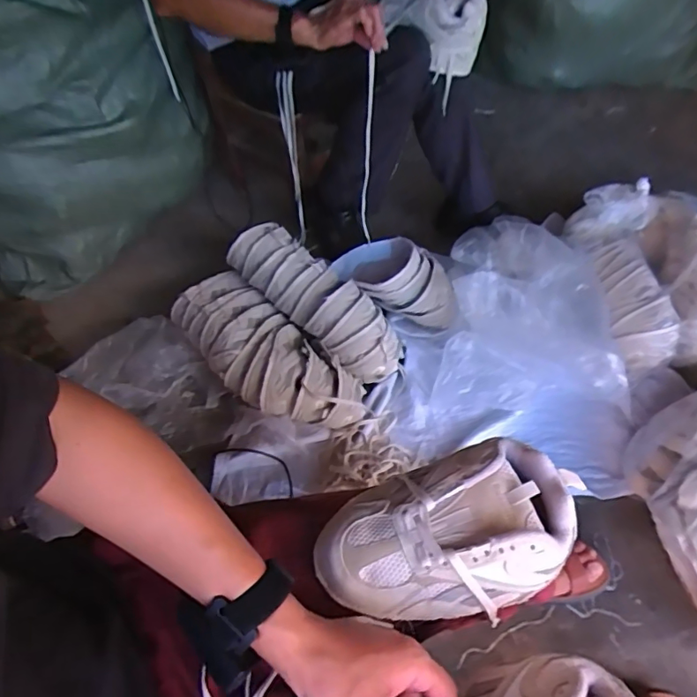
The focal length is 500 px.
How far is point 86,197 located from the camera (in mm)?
1025

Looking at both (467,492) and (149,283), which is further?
(149,283)

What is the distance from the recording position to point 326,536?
16.54 inches

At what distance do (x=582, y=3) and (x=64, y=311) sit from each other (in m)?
1.444

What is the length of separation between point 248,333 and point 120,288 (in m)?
0.390

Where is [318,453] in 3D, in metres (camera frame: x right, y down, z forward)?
(-0.056, 0.200, 0.951)

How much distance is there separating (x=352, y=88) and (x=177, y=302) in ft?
1.708

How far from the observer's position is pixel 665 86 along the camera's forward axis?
1.524 metres

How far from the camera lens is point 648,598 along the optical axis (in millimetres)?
809

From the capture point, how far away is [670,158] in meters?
1.434

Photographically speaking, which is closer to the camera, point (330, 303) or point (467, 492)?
point (467, 492)

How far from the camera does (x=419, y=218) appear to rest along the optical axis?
124.4 centimetres

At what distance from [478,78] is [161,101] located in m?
0.853

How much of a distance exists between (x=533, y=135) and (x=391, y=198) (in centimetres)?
52.5

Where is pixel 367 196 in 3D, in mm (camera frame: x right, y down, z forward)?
(37, -298, 977)

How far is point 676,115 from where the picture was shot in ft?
4.800

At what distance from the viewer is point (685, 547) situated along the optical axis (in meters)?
0.733

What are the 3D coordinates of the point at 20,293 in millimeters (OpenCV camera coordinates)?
(-709, -119, 1078)

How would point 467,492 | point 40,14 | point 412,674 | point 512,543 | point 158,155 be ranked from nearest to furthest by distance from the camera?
point 412,674 < point 512,543 < point 467,492 < point 40,14 < point 158,155

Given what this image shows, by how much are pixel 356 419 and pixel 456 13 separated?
2.271ft

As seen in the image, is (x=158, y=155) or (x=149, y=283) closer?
(x=158, y=155)

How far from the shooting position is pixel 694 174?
145.6 cm

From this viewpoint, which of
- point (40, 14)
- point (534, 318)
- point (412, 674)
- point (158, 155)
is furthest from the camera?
point (158, 155)
